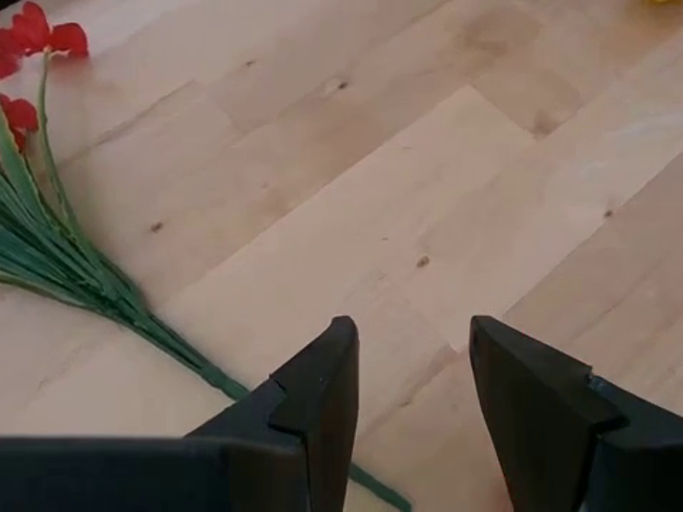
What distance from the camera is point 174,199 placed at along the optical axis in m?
0.21

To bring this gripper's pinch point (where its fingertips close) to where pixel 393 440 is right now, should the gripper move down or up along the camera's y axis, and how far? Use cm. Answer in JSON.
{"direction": "down", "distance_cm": 4.8}

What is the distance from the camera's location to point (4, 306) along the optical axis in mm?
202

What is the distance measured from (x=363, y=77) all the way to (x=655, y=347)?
17.8 centimetres

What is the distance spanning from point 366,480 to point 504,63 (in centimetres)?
20.3

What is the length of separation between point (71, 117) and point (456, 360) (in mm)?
218

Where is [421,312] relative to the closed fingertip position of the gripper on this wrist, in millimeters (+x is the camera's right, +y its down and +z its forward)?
(16, 3, 77)

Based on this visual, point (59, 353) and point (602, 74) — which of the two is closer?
point (59, 353)

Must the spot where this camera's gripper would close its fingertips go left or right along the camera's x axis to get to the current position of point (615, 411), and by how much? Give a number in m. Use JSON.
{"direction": "right", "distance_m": 0.020}

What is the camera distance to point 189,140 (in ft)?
0.74

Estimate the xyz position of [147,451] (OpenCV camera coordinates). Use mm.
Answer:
(-15, 15, 36)

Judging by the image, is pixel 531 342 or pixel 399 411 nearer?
pixel 531 342

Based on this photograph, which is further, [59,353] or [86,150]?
[86,150]

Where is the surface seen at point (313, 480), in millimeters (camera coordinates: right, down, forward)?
(-4, 32, 65)

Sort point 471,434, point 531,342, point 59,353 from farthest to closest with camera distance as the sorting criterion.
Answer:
point 59,353
point 471,434
point 531,342

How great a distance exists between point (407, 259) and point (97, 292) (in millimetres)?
129

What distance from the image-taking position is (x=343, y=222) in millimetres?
203

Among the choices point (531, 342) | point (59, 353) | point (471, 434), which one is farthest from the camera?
point (59, 353)

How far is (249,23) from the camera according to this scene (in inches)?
9.86

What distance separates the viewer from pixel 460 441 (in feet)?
0.55

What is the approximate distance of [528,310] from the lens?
0.18 meters

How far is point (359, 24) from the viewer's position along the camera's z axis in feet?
0.80

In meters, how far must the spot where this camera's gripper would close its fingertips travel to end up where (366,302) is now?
0.08

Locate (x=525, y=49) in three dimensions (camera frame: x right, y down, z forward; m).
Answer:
(0.094, -0.106, 0.230)

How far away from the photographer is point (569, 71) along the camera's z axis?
22.3 centimetres

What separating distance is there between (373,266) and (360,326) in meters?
0.03

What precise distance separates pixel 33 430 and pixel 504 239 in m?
0.20
